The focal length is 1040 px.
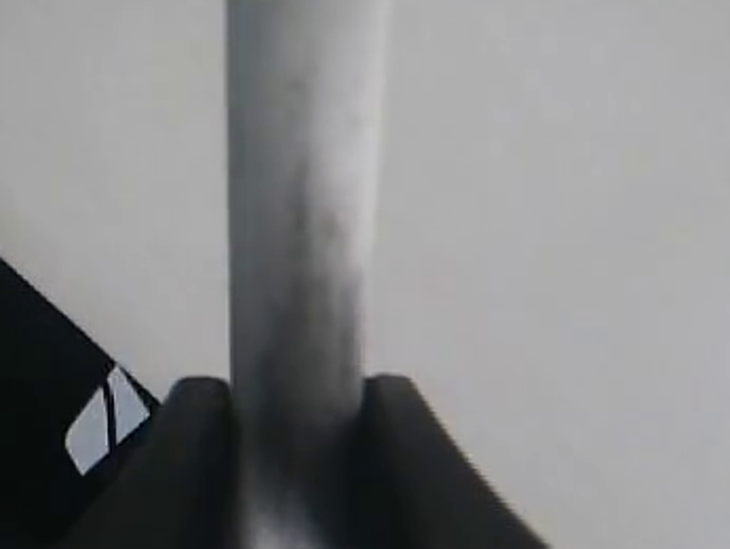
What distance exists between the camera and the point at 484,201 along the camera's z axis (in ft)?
0.725

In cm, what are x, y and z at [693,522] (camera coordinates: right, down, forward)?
(7.5, 5.7, 25.7)

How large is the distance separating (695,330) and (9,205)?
0.157 metres

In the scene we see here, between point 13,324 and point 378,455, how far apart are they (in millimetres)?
323

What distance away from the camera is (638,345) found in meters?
0.233

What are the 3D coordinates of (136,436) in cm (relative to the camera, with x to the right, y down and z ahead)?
(-9.4, 6.6, 42.8)

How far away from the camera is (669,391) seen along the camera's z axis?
23.8 cm

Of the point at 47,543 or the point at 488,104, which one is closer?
the point at 488,104

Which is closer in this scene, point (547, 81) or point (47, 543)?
point (547, 81)

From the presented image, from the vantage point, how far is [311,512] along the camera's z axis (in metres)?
0.110

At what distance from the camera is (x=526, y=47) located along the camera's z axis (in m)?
0.201

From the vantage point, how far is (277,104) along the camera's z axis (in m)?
0.087

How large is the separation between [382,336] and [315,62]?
163 mm

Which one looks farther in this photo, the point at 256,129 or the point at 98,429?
the point at 98,429

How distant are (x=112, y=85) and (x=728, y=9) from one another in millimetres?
124

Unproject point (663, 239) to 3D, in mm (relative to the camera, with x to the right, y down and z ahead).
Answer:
(61, -7, 219)

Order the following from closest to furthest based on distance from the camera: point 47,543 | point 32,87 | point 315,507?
point 315,507 → point 32,87 → point 47,543

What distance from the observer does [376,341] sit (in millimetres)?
245

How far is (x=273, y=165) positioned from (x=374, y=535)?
1.42 inches

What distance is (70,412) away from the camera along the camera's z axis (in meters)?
0.443

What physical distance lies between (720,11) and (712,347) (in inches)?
2.93

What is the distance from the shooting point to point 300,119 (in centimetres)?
8.8

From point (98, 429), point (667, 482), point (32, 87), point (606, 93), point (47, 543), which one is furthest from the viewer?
point (98, 429)
